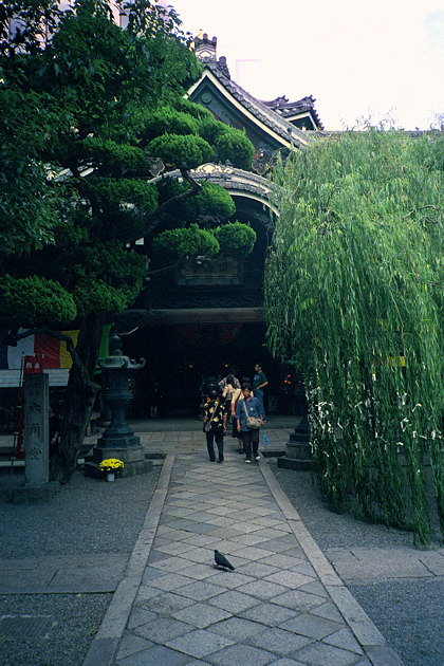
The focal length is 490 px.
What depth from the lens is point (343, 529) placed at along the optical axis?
6.17 meters

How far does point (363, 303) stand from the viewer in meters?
6.29

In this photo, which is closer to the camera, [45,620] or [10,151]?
[45,620]

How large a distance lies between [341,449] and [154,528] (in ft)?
8.83

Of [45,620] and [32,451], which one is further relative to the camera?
[32,451]

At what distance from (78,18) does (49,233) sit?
2717 mm

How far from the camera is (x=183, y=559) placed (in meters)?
5.09

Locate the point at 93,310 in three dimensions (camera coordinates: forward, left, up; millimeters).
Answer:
(8320, 2170, 384)

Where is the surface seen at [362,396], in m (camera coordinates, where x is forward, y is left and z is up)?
(6.43, -1.83, -0.84)

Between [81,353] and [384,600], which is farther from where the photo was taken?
[81,353]

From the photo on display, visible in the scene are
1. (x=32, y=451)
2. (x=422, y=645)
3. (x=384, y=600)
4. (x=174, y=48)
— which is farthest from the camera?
(x=32, y=451)

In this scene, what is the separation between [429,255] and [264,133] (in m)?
10.6

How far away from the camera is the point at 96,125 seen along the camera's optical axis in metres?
6.15

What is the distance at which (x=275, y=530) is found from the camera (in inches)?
237

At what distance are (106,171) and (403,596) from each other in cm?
775

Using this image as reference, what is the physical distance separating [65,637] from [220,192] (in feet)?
26.8

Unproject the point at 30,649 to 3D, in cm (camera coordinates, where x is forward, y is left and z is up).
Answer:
(350, 136, -225)

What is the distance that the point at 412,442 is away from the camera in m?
5.84

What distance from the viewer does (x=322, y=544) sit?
221 inches

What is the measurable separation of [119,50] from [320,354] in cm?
446

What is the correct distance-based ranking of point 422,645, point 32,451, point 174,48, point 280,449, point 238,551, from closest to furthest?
point 422,645 → point 238,551 → point 174,48 → point 32,451 → point 280,449

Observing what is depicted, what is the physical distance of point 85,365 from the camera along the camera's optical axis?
9.31m

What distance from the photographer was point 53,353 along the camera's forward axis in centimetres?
1415
